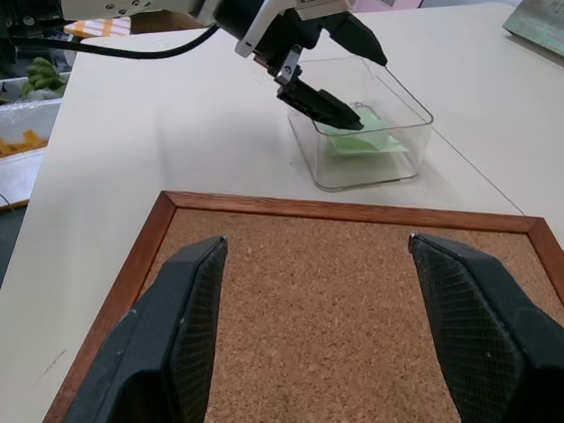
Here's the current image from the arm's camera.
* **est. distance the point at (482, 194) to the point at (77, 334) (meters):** 0.304
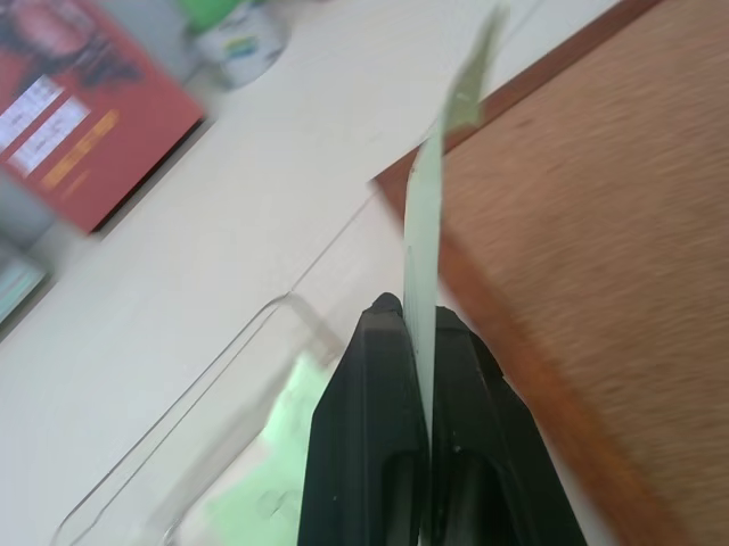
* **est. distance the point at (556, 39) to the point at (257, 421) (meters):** 0.276
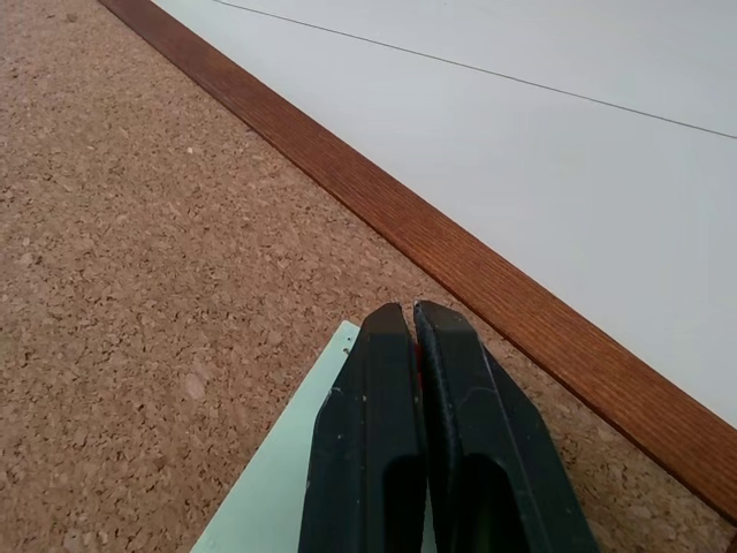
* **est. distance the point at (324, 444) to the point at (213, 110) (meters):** 0.140
